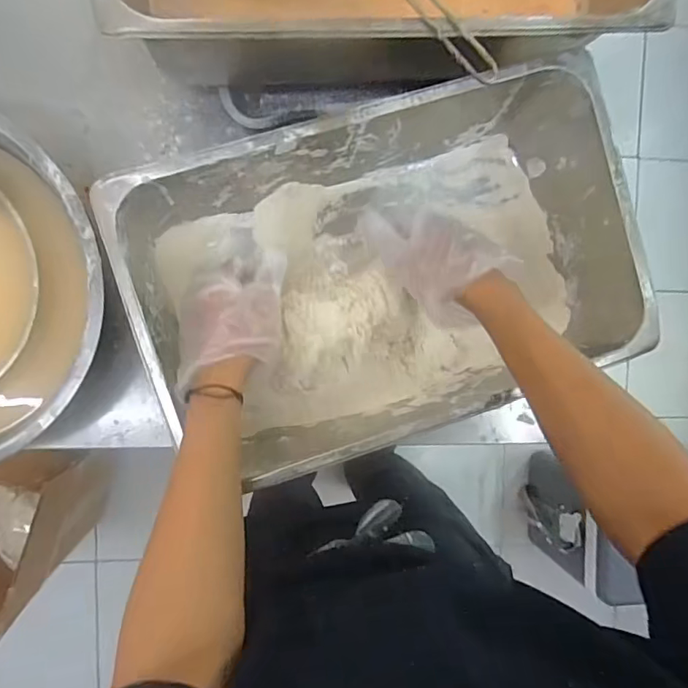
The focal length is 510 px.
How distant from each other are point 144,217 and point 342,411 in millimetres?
313

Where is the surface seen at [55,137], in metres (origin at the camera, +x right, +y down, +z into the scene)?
(-0.349, -0.248, 0.629)

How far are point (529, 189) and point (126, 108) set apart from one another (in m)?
0.51

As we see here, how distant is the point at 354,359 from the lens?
58.9 cm

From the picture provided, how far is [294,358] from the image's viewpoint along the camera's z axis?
562mm

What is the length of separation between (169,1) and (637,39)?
151.3cm

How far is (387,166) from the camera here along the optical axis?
66.0 cm

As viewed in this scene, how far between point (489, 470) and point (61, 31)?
1.45 meters

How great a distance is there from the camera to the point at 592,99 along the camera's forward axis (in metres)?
0.55

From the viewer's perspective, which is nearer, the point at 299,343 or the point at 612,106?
the point at 299,343

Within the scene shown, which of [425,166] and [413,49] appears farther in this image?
[425,166]

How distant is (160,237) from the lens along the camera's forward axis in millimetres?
607

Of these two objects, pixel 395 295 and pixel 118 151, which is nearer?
pixel 395 295

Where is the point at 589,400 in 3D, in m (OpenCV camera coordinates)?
(0.204, 0.048, 0.430)

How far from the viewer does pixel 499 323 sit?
47.1 cm

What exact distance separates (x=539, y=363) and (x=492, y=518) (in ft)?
4.19

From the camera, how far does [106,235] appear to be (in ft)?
1.61

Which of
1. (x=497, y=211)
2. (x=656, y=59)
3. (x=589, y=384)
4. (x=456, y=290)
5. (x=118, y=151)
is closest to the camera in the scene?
(x=589, y=384)

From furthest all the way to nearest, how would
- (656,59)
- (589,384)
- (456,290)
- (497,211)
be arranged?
(656,59) → (497,211) → (456,290) → (589,384)

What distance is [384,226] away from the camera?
0.54 meters

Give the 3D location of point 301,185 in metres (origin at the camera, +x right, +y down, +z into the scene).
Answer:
(-0.052, -0.187, 0.624)

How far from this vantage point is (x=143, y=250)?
1.835 feet

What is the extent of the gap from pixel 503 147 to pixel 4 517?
1221mm
